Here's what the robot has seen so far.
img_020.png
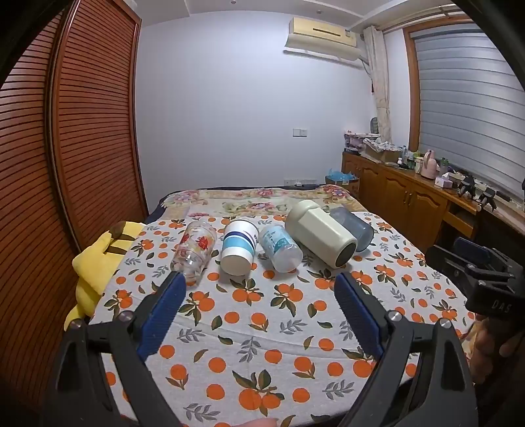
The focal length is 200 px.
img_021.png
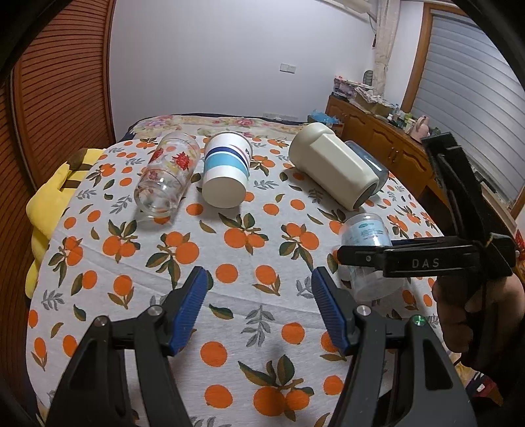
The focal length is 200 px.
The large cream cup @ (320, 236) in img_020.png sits 13.6 inches from the camera.
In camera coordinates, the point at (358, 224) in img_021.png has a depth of 7.1 inches.
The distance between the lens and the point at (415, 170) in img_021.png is 44.1 inches.
